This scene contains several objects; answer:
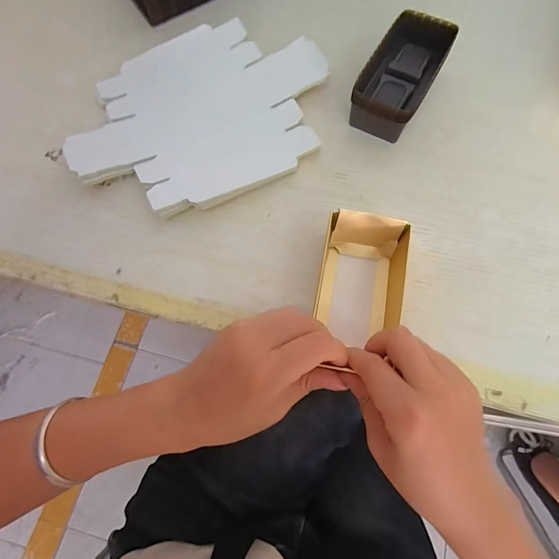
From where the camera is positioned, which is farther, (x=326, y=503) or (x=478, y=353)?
(x=326, y=503)

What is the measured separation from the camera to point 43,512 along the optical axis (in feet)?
2.743

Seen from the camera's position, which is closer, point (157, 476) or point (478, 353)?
point (478, 353)

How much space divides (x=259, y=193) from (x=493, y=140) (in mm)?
221

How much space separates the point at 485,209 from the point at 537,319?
9.7 cm

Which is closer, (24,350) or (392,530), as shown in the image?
(392,530)

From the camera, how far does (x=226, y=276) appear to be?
0.270 metres

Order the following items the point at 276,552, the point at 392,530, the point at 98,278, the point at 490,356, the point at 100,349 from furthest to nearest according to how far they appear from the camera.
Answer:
the point at 100,349 > the point at 392,530 > the point at 276,552 > the point at 98,278 > the point at 490,356

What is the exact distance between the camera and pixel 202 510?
339mm

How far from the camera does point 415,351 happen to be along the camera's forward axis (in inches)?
7.59

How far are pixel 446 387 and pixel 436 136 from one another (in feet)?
0.775

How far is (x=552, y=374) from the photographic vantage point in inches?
9.49

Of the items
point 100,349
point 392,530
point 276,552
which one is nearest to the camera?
point 276,552

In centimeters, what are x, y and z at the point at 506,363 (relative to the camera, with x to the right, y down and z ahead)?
(16.6, 6.1, 24.4)

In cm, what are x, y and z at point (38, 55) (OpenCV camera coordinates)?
(-25.6, -23.8, 35.7)

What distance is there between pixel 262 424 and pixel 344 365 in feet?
0.205

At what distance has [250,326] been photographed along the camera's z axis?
199 millimetres

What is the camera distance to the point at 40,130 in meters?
0.320

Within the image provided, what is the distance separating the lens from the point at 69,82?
346mm

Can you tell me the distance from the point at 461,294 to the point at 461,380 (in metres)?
0.088

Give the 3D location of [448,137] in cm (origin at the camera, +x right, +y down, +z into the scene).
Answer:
(15.6, -13.1, 31.0)

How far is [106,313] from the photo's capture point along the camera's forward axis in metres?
1.001

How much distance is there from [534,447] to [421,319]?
844 millimetres
